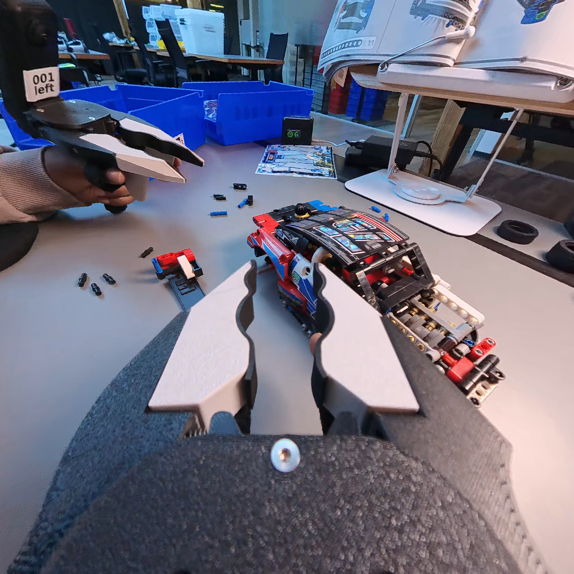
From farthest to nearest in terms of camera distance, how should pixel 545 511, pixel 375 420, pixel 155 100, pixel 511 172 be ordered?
1. pixel 511 172
2. pixel 155 100
3. pixel 545 511
4. pixel 375 420

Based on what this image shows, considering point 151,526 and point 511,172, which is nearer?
point 151,526

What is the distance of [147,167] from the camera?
0.813 ft

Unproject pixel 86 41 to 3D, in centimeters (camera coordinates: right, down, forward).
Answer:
(-370.2, -454.8, 445.5)

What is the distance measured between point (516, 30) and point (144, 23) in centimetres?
742.5

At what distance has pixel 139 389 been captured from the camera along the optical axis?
6.6cm

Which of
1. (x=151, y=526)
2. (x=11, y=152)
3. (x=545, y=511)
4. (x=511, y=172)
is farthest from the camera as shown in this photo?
(x=511, y=172)

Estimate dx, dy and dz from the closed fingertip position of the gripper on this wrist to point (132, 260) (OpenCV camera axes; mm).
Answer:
(-174, -15, 120)

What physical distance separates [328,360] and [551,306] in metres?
0.308

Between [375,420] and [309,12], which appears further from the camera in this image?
[309,12]

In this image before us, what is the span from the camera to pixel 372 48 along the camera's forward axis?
1.060 feet

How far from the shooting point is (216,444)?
51 millimetres

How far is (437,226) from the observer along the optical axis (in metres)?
0.346

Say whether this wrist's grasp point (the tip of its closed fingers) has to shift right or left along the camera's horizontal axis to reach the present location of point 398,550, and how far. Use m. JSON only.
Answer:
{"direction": "right", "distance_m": 0.018}

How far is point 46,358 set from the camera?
0.610 ft

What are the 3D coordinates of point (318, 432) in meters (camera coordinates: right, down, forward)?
(0.021, 0.095, 0.157)

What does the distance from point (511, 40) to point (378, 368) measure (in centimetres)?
38.6

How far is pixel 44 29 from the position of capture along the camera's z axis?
21.3 centimetres

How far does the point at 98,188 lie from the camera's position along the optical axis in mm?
287

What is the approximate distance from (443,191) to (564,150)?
439.2cm

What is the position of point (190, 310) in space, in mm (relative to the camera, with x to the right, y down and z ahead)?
(-38, 9, 95)

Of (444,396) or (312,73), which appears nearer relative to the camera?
(444,396)

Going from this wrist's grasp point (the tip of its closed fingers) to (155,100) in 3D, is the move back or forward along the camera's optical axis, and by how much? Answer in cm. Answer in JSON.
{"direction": "forward", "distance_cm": 41.0}

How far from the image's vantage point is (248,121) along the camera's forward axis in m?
0.587

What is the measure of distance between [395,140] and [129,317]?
1.528ft

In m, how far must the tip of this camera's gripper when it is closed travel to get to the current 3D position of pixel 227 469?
0.117

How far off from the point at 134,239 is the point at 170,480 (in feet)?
1.049
